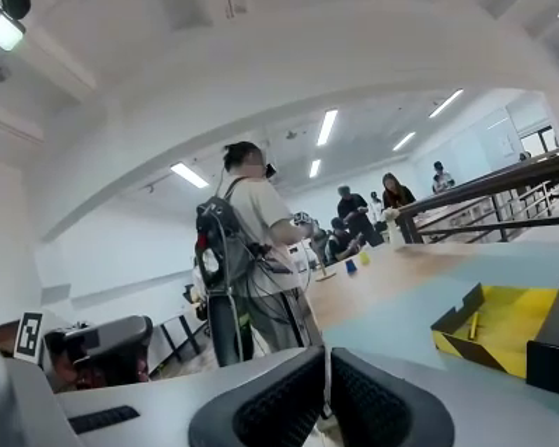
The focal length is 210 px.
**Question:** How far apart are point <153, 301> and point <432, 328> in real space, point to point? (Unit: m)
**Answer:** 3.95

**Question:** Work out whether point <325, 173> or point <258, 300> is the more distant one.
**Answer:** point <325, 173>

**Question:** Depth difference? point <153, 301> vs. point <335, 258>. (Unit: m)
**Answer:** 0.46

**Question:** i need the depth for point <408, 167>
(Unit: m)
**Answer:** 4.87

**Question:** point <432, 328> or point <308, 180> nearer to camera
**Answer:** point <432, 328>

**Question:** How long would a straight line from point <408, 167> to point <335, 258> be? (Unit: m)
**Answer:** 3.87

